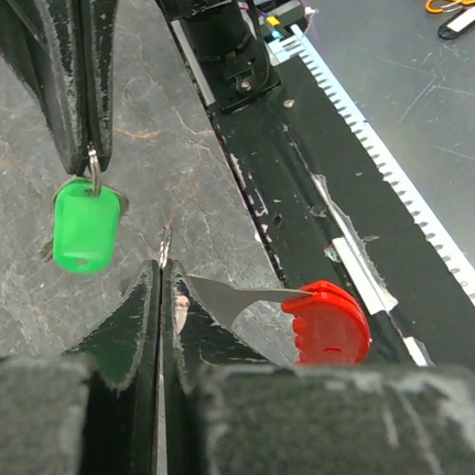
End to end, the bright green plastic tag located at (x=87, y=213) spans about 29 millimeters.
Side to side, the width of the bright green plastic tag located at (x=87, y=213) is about 20 millimeters.
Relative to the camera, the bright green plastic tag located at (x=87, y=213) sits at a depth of 151 millimeters.
